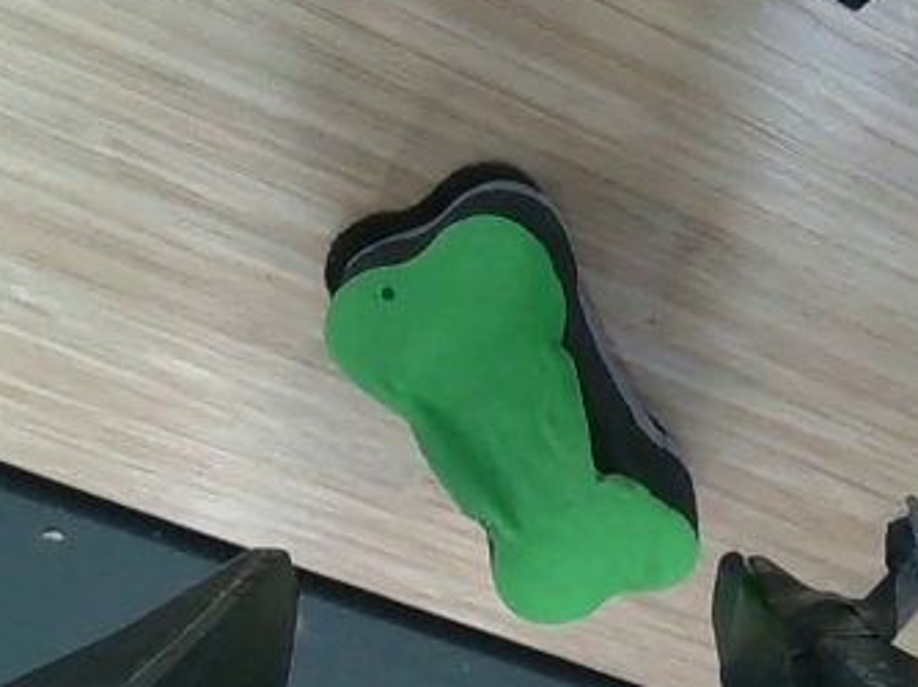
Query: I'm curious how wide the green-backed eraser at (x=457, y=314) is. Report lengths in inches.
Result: 1.3
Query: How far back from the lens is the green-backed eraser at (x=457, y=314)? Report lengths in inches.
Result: 6.1
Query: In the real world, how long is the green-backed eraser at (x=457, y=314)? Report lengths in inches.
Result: 2.9
